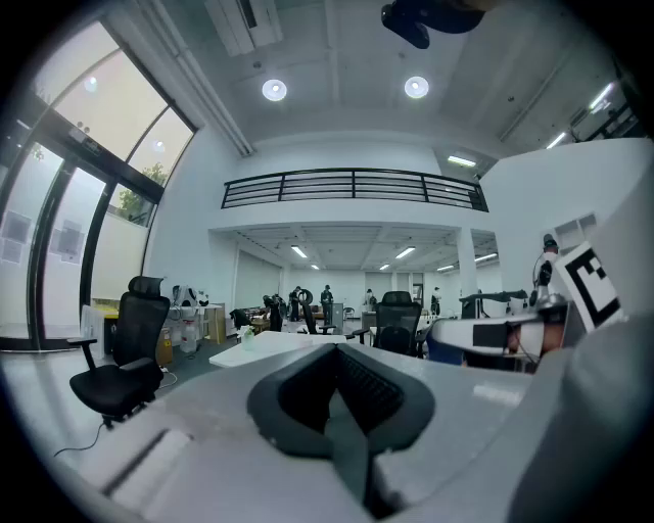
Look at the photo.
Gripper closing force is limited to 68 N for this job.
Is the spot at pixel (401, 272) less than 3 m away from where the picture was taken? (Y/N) N.
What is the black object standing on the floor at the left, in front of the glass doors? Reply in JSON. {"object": "office chair"}
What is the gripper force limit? The gripper closing force is limited to 68 N.
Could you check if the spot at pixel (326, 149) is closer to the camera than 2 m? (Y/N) N.
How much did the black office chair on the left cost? I can't tell the chair's price from the photo.
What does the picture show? A fisheye view of a bright, high-ceilinged workspace with office chairs, tables, large windows on the left, a railed upper level and people in the background.
